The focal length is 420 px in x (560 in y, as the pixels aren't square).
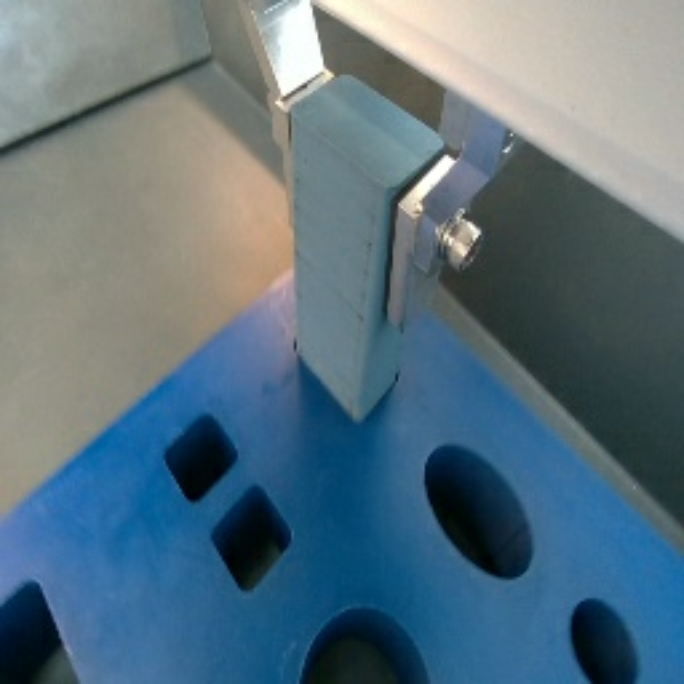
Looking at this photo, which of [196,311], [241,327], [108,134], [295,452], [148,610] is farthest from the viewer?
[108,134]

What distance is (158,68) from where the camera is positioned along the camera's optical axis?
1.218ft

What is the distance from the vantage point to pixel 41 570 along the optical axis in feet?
0.465

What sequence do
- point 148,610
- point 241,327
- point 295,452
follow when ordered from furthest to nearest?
1. point 241,327
2. point 295,452
3. point 148,610

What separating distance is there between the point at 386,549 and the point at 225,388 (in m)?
0.082

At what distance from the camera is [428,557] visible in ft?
0.491

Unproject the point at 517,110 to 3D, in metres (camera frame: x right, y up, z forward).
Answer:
(0.033, 0.031, 0.074)

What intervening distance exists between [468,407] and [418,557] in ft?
0.179

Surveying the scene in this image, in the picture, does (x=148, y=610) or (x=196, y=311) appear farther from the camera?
(x=196, y=311)

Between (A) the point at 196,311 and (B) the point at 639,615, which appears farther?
(A) the point at 196,311

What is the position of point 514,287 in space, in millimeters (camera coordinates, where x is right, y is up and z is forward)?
(105, 24, 242)

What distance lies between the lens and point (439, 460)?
0.177m

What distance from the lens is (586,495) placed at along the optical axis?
0.534 ft

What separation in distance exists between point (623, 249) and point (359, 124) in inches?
6.13

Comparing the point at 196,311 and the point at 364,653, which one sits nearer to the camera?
the point at 364,653

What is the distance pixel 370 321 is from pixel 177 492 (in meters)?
0.087

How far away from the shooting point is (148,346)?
245 mm

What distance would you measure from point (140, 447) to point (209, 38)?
0.339 metres

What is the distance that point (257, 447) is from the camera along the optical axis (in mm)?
166

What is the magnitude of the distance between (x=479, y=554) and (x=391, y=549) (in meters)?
0.071

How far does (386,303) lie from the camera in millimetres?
136

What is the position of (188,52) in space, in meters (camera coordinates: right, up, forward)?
(-0.135, 0.202, 0.383)

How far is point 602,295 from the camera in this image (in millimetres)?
209
